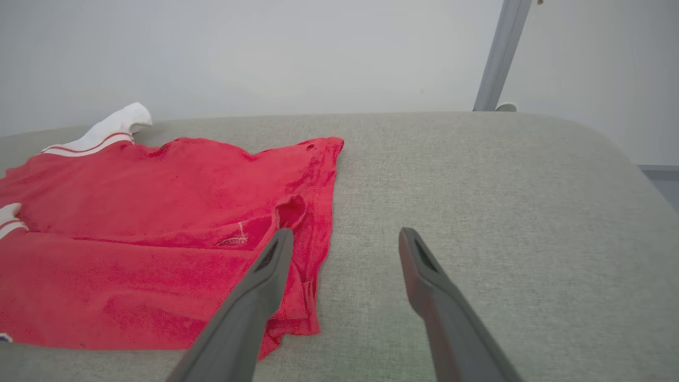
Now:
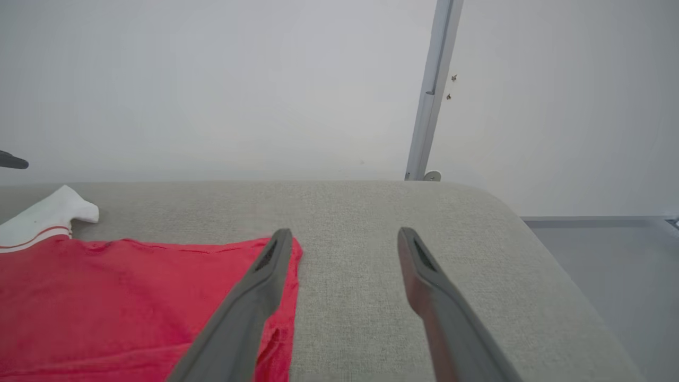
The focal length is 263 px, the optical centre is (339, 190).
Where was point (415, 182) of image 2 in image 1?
[491, 113]
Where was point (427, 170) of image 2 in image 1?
[500, 102]
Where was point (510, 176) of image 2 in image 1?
[606, 110]
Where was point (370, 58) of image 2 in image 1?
out of view
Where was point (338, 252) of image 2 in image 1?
[397, 195]
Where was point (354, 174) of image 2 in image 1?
[408, 107]
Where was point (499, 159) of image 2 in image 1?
[597, 87]
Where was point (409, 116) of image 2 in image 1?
[486, 28]
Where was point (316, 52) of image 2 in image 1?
out of view
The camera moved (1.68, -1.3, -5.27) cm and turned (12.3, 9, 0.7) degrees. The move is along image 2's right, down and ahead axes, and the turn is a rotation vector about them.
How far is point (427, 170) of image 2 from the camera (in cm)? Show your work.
In image 1: (500, 102)
Lens distortion: small
Without the rotation = (500, 102) rotated by (-12.3, -9, -0.7) degrees = (442, 164)
Disparity in x = 442 − 427 = 15 px
Pixels from centre = 442 − 339 = 103 px
Depth = (focal length × move right − pixels from centre × move ahead) / disparity = (263 × 1.68 − 103 × (-5.27)) / 15 = (441.84 − (-542.81)) / 15 = 984.65 / 15 = 65.6 cm
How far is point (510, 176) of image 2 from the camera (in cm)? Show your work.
In image 1: (606, 110)
Lens distortion: too large to triangulate
Depth ≈ 67.7 cm
